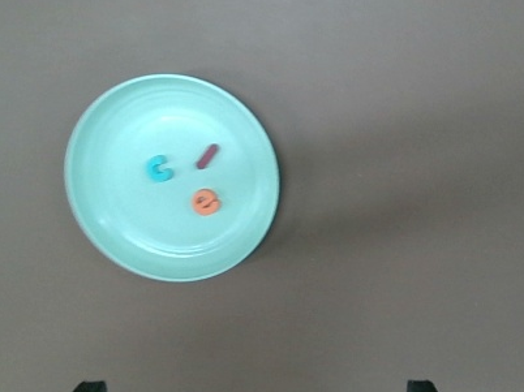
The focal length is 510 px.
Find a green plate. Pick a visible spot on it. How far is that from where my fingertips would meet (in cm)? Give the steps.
Where the fingertips would meet: at (259, 391), depth ≈ 16.4 cm
Green plate: at (144, 140), depth ≈ 47.8 cm
Forward = object depth − fingertip depth = 47.8 − 16.4 = 31.4 cm
Right of the fingertips ≈ -12.9 cm
Down from the fingertips ≈ -12.0 cm
Distance = √(forward² + right² + down²) = √(31.4² + (-12.9)² + (-12.0)²) = 36.0 cm
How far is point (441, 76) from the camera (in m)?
0.466
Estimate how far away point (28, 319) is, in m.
0.533
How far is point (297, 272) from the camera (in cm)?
51.8
